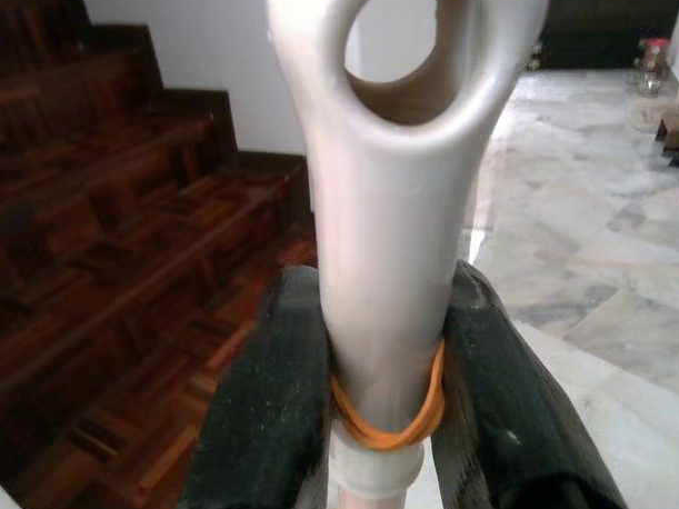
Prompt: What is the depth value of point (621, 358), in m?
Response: Close to 1.047 m.

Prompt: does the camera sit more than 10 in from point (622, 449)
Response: Yes

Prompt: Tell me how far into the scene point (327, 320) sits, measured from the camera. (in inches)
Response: The depth is 2.8 in.

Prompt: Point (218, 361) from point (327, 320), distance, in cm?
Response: Looks like 87.9 cm.

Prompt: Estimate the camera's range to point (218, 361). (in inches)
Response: It's about 35.2 in away.

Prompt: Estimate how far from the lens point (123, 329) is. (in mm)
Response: It's roughly 855 mm from the lens.

